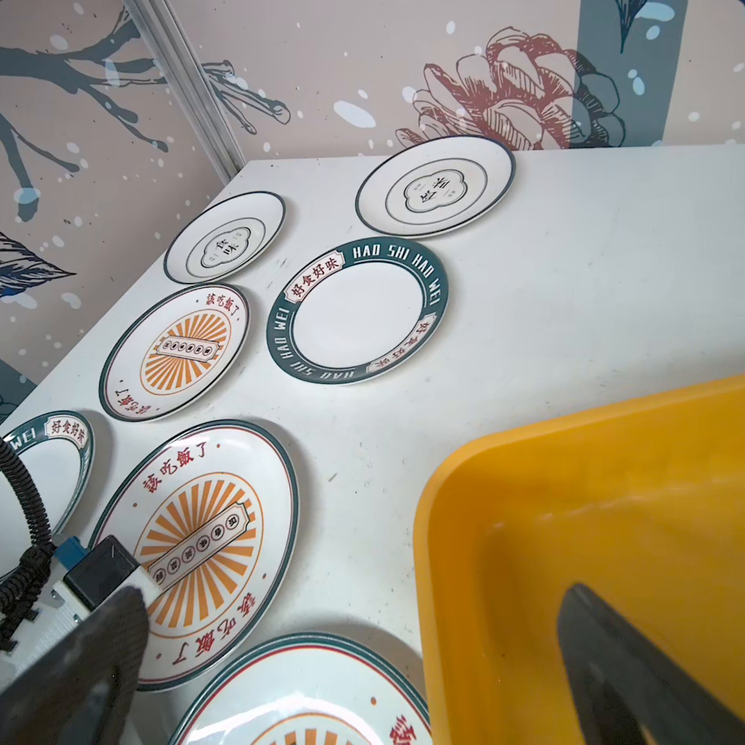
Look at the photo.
Question: How much lateral travel brings the tool tip in line with the yellow plastic bin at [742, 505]? Report lengths in cm.
Answer: right: 21.2

Question: Relative to the gripper, how far over to the left or right is the lettered plate at [200, 510]? Report lengths in cm.
Answer: left: 12.5

Question: Compute the distance along the gripper's forward axis from the finger tips to the lettered plate at [200, 510]. Report lengths in cm. Leave out the unit.
Answer: 19.1

Question: Forward gap along the tool axis between gripper tips and the yellow plastic bin? Report lengths in cm. Leave out the unit.
Answer: 11.1

